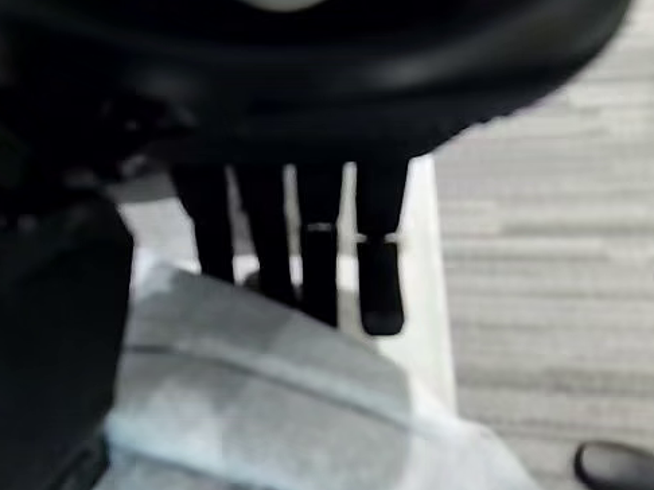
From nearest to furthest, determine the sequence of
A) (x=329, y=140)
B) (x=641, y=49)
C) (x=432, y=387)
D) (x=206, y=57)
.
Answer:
(x=206, y=57), (x=329, y=140), (x=432, y=387), (x=641, y=49)

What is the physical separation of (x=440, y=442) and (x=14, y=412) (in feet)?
0.362

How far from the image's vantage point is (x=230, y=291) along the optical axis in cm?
11.9

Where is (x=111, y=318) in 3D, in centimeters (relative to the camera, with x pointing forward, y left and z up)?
(8.6, 4.7, -1.6)

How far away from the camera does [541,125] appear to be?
0.817 meters

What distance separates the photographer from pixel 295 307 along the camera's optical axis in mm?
134

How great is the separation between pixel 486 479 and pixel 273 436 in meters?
0.077

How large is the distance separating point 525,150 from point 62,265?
0.848 meters

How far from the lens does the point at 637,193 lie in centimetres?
68.0

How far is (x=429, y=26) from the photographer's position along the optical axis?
0.047 meters

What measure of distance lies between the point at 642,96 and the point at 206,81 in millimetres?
1019

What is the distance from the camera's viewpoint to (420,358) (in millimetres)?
175

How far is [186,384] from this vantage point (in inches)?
4.23

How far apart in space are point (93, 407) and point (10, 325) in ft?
0.113

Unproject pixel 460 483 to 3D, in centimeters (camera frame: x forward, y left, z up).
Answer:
(12.6, -4.2, -7.5)

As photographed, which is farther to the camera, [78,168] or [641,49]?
[641,49]

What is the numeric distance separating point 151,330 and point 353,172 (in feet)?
0.231

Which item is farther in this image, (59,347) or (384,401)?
(384,401)

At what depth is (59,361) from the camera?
0.074m

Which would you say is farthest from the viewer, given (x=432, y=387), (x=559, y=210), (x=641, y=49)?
(x=641, y=49)

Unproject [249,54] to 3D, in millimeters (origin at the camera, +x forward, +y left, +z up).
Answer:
(48, 9, 23)

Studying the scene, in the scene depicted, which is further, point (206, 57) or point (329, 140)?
point (329, 140)

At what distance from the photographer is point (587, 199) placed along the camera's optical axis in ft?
2.262
